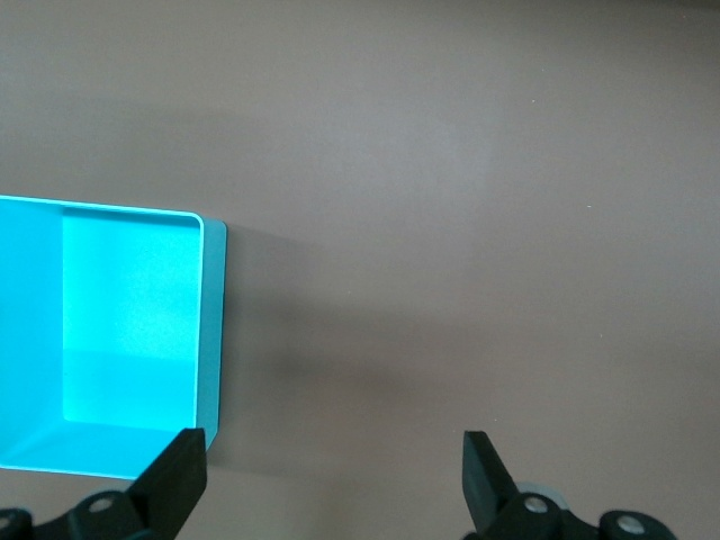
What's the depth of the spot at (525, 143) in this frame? 55.4 centimeters
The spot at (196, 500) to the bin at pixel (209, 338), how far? 42.1 centimeters
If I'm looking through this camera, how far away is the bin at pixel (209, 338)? 53.9 centimeters
